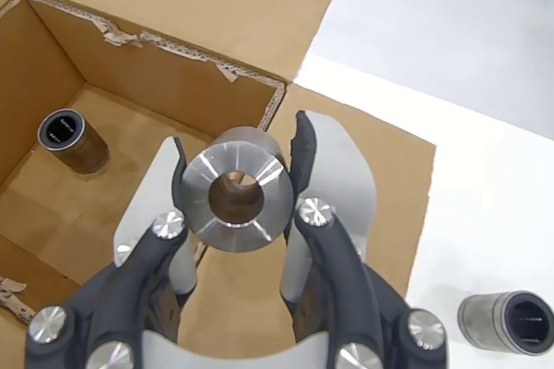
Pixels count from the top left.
- How long is the short steel cylinder at pixel x=65, y=132 at its longest point? Give it in centimetres. Just the number.
= 8.1
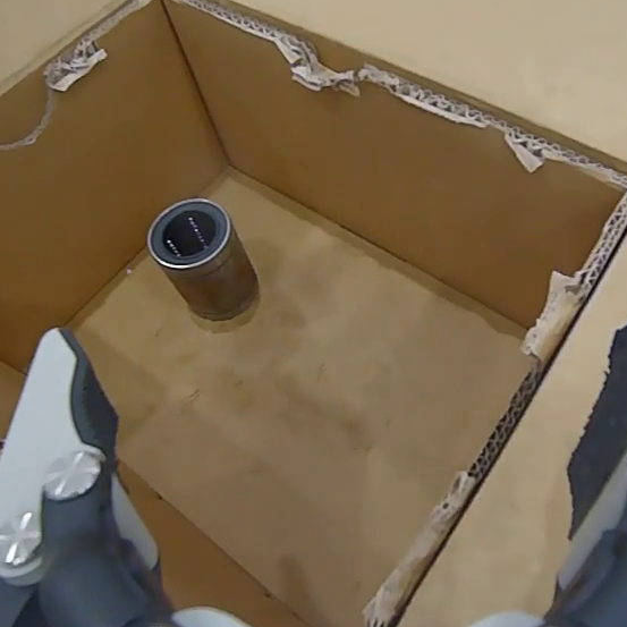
- How long is the smaller steel cylinder at pixel x=225, y=280 at its longest point? Give it in centimetres. Just the number.
= 8.0
